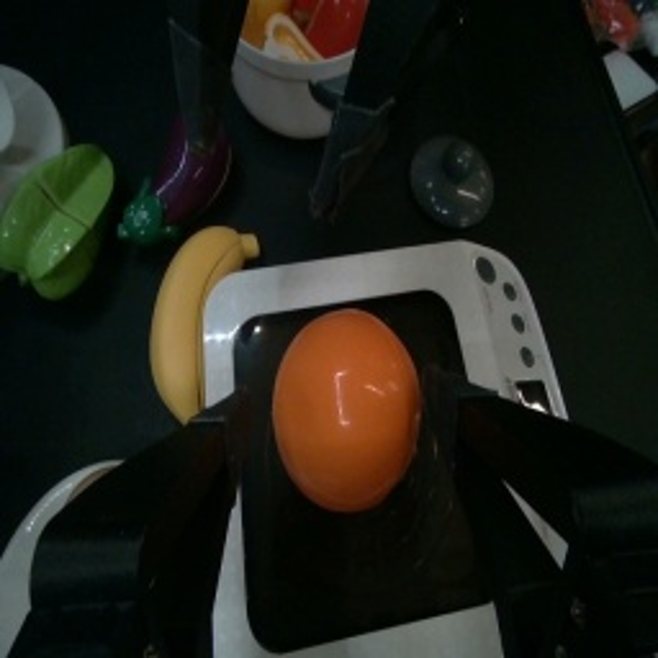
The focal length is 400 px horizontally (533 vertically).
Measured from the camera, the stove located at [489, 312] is 192 mm away.
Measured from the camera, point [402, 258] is 194 mm away.
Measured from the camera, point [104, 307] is 215 mm away.
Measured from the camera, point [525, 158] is 256 mm away.
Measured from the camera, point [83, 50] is 261 mm away.
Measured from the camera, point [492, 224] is 241 mm away.
